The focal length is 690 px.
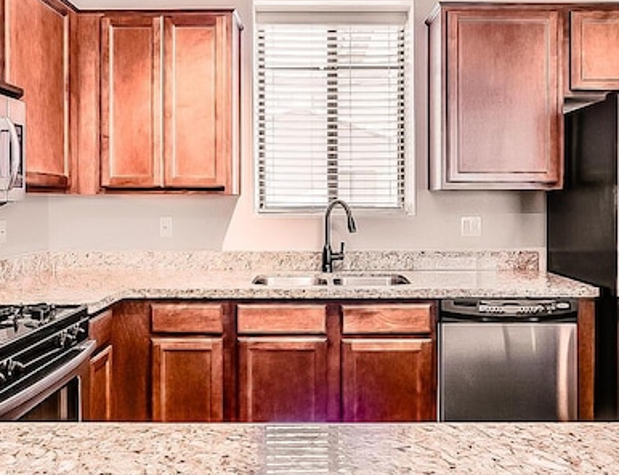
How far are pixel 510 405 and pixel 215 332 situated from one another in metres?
1.30

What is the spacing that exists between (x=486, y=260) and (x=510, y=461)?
296cm

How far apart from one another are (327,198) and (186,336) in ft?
4.02

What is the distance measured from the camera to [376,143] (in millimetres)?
3840

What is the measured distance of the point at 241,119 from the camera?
3718 mm

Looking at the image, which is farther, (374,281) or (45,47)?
(374,281)

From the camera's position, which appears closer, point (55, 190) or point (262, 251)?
point (55, 190)

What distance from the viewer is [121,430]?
1.03 m

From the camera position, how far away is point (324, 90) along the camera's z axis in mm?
3815

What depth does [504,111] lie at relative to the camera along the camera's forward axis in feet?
11.1

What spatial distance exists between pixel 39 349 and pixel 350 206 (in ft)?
7.10

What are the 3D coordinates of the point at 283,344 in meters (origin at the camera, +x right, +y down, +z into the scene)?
(-0.12, 0.47, 3.03)

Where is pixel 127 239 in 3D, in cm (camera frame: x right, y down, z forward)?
(-100, 1, 371)

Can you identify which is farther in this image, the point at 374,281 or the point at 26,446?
the point at 374,281

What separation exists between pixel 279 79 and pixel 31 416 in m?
2.41

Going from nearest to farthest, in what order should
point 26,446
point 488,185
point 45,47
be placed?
1. point 26,446
2. point 45,47
3. point 488,185

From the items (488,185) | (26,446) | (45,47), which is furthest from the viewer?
(488,185)

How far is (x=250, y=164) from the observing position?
3747 mm

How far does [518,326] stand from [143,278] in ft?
5.77

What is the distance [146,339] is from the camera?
9.77 feet

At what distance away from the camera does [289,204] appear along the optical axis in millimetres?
3818

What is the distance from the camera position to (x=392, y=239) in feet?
12.5

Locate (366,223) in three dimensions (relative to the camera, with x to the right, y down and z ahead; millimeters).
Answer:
(305, -76, 3826)
